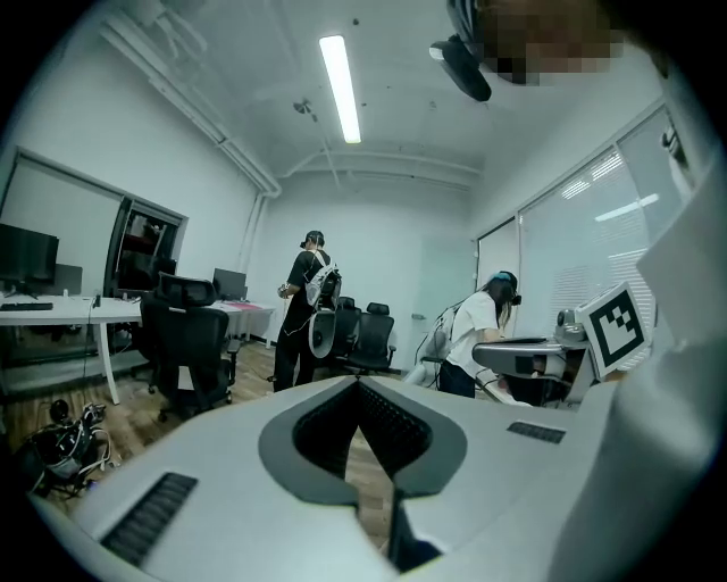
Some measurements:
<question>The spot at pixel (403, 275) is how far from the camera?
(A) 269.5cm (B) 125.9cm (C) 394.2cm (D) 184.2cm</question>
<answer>A</answer>
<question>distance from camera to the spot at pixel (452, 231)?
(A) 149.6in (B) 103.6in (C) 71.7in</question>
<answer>B</answer>
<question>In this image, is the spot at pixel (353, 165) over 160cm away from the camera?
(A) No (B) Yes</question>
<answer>B</answer>
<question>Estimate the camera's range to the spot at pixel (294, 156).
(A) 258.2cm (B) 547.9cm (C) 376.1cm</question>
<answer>A</answer>
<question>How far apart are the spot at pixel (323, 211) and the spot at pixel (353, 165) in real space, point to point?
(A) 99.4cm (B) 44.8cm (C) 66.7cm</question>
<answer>A</answer>
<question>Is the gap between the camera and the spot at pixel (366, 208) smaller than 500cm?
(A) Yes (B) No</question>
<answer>A</answer>
